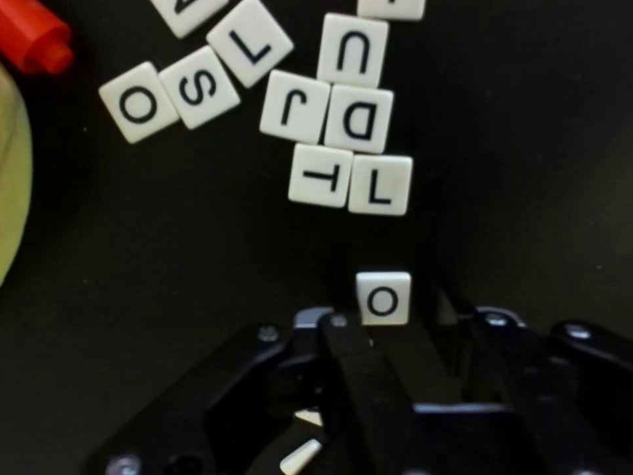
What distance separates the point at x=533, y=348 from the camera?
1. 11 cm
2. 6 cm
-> 1
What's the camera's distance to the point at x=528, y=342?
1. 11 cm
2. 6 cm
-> 1
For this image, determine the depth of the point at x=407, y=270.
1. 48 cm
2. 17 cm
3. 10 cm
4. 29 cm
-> 2
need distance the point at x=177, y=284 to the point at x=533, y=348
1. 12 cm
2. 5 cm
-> 1
